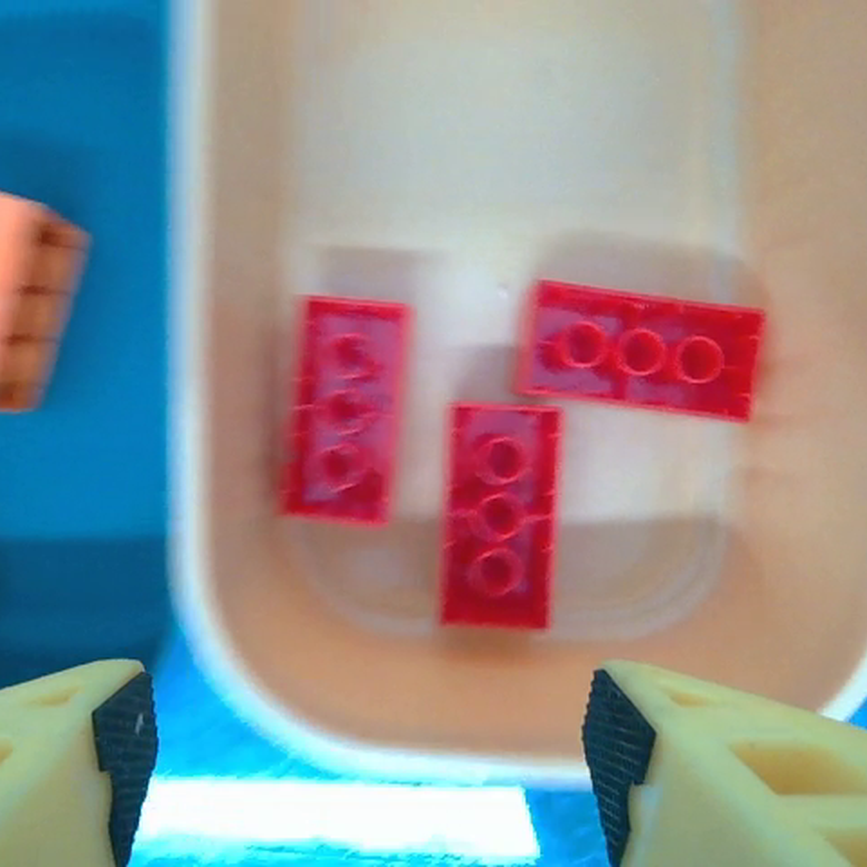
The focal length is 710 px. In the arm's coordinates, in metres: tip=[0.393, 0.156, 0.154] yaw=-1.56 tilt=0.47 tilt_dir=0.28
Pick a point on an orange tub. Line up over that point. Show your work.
Orange tub: pixel (504, 163)
Spot straight below the gripper: (423, 537)
Error right in the picture: about 0.025 m
Error up in the picture: about 0.117 m
Picture right, in the arm's axes = (cos(yaw), sin(yaw)) = (cos(-1.56), sin(-1.56)) = (0.011, -1.000)
Picture up, in the arm's axes = (-sin(yaw), cos(yaw)) = (1.000, 0.011)
Move = error right * picture right + error up * picture up = 0.025 * (0.011, -1.000) + 0.117 * (1.000, 0.011) = (0.117, -0.024) m
Goal = tip + move = (0.393, 0.156) + (0.117, -0.024) = (0.510, 0.132) m
Length of the move = sqrt(0.117^2 + (-0.024)^2) = 0.119 m
Already lined up (within 0.02 m)? 0.119 >= 0.02, so no
